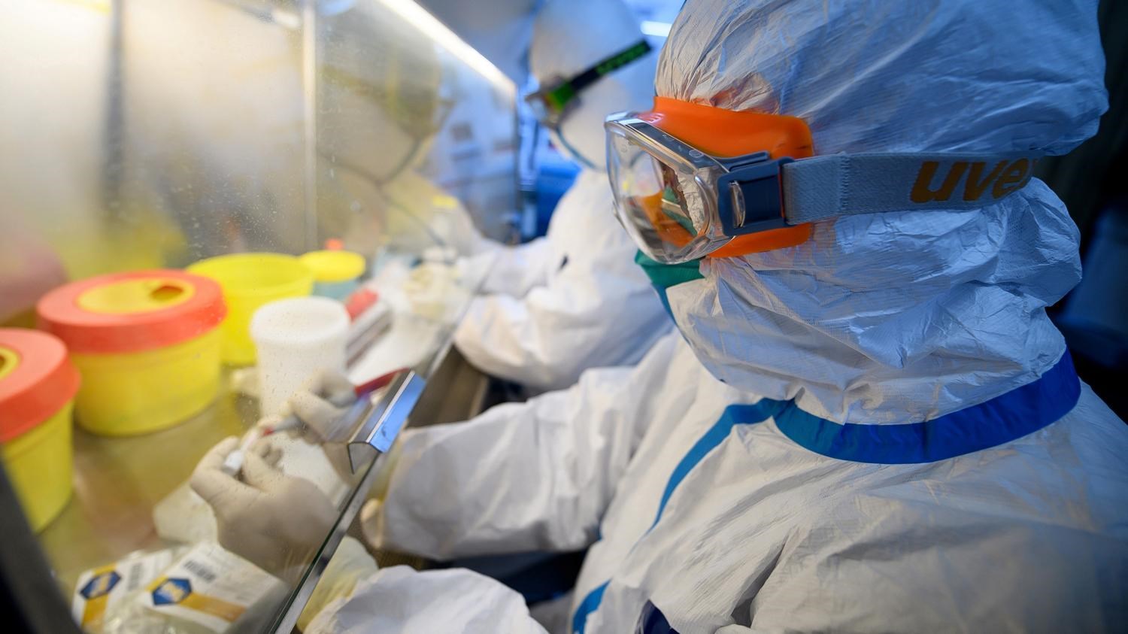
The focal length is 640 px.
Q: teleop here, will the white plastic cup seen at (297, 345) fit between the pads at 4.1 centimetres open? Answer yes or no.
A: No.
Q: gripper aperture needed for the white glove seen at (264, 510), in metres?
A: About 0.083 metres.
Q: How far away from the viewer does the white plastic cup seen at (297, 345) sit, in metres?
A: About 0.613 metres.
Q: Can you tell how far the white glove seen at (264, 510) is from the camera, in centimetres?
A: About 53.4 centimetres.
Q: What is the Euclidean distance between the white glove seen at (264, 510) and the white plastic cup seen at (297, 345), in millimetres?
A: About 156 millimetres.
